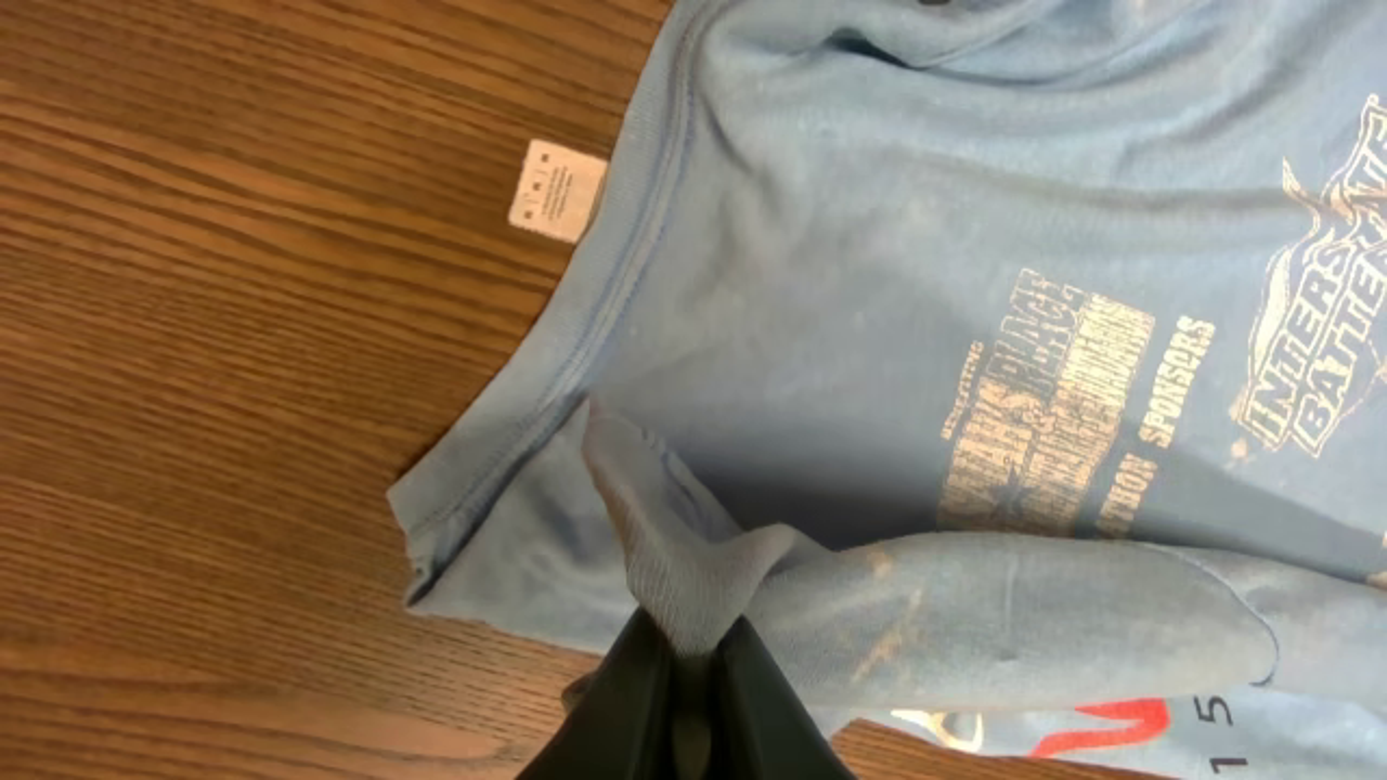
Someone wants to drag the cloth at (x=969, y=293) to the small tag at (x=560, y=174). Do they drag it right or left in the picture?
A: right B: left
B: left

In the image, is the small tag at (x=560, y=174) down or up with respect to the cloth at (x=969, y=293)?
A: up B: down
A: up

Is the 3.6 cm finger gap too small to fit the small tag at (x=560, y=174)?
A: No B: Yes
A: No

